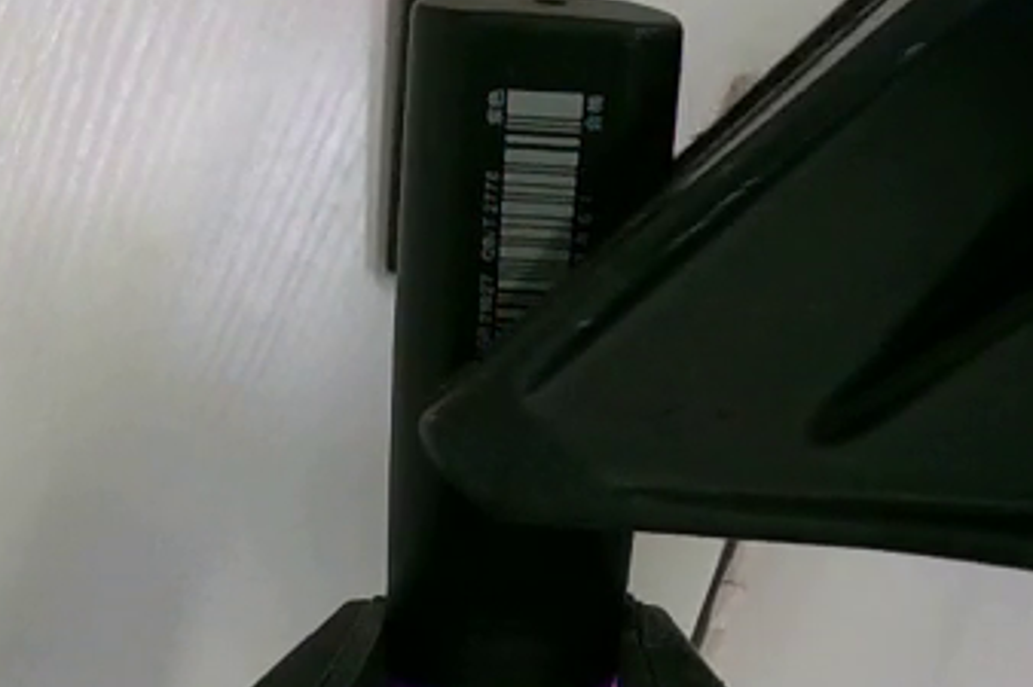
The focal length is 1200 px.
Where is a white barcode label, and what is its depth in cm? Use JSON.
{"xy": [533, 206], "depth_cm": 11.3}
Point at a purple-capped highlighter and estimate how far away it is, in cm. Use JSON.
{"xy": [542, 93], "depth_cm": 10.8}
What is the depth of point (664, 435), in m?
0.111
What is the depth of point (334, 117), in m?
0.289
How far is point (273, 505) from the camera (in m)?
0.297
